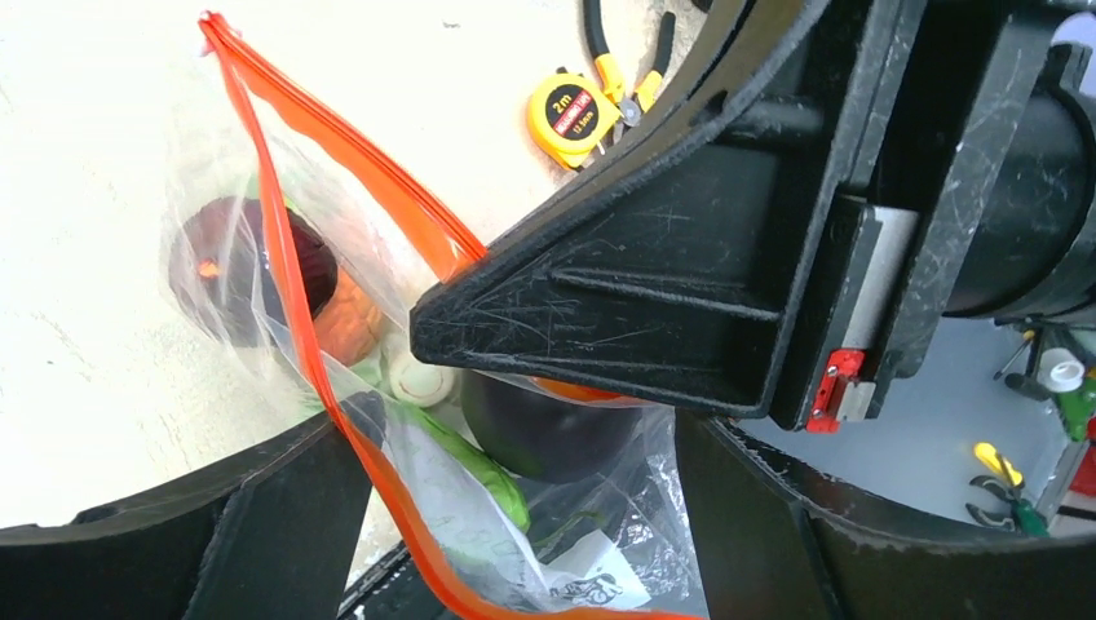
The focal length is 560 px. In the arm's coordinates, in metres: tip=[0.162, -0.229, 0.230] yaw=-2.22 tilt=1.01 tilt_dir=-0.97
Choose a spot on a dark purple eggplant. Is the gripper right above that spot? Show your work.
Dark purple eggplant: at (549, 438)
Spot straight below the gripper: (377, 379)
Gap right in the image: about 0.032 m
Gap up in the image: about -0.017 m
Image right, in the arm's axes = (cos(yaw), sin(yaw)) = (cos(-2.22), sin(-2.22)) = (-0.605, -0.797)
Image up, in the arm's axes = (-sin(yaw), cos(yaw)) = (0.797, -0.605)
Move = gap right * image right + gap up * image up = 0.032 * (-0.605, -0.797) + (-0.017) * (0.797, -0.605) = (-0.033, -0.015) m
New position = tip + move = (0.162, -0.229) + (-0.033, -0.015) = (0.129, -0.244) m
Distance to move = sqrt((-0.033)^2 + (-0.015)^2) = 0.036 m
Lined up (within 0.02 m)? 0.036 >= 0.02, so no
